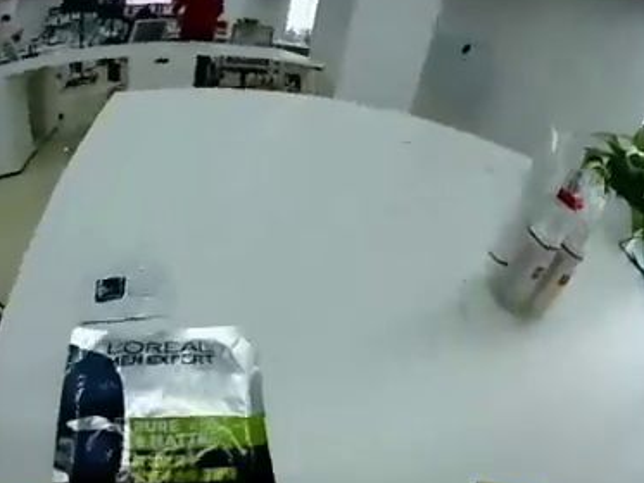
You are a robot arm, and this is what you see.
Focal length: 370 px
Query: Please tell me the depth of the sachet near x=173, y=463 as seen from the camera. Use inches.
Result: 5.6 inches
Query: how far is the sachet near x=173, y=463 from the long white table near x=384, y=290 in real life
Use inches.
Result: 8.4 inches
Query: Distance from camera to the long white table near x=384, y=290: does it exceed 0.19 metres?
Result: yep
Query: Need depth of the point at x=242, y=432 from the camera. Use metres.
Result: 0.167 metres
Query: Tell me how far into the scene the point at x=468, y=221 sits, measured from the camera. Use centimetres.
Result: 49.3 centimetres
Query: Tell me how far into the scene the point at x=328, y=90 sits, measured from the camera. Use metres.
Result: 2.628 metres
